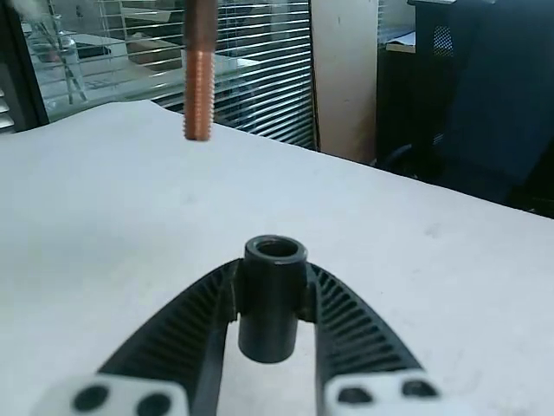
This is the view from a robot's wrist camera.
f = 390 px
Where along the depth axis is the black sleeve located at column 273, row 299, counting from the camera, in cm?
12.1 cm
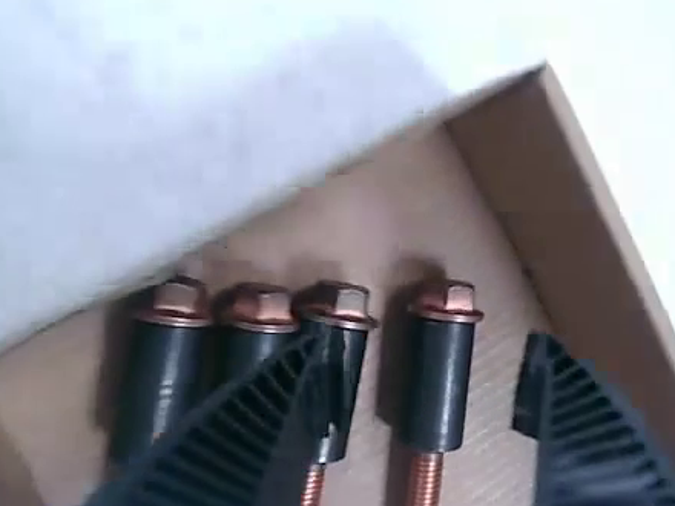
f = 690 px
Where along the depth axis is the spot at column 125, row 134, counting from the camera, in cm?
17.2 cm
